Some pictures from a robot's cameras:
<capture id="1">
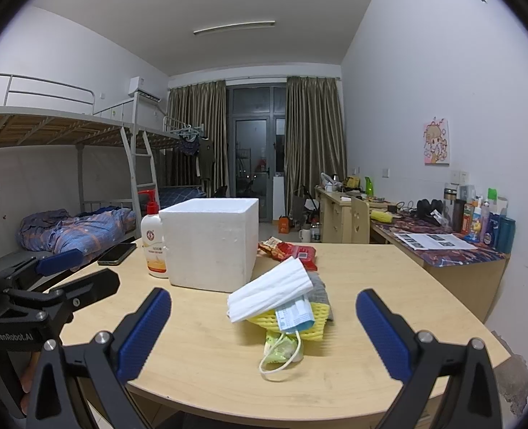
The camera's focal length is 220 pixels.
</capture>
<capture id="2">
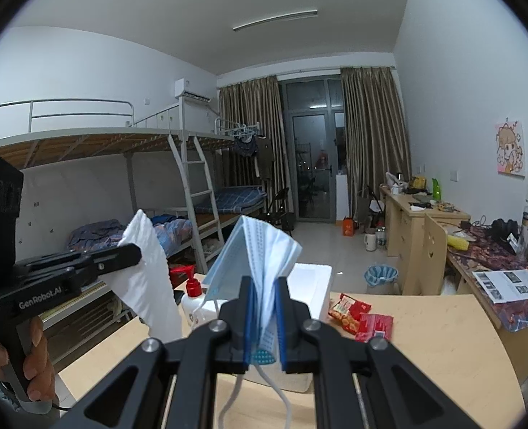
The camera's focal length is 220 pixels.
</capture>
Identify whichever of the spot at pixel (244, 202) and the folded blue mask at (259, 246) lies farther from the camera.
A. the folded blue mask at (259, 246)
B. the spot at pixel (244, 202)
B. the spot at pixel (244, 202)
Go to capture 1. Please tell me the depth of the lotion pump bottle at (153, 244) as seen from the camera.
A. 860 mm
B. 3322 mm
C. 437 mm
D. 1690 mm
C. 437 mm
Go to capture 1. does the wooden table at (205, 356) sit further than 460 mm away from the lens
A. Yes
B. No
B. No
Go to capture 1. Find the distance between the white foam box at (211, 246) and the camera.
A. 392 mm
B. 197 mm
A. 392 mm
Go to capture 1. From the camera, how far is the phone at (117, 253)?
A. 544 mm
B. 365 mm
A. 544 mm
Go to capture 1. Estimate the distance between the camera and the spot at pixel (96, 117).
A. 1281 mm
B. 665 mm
A. 1281 mm
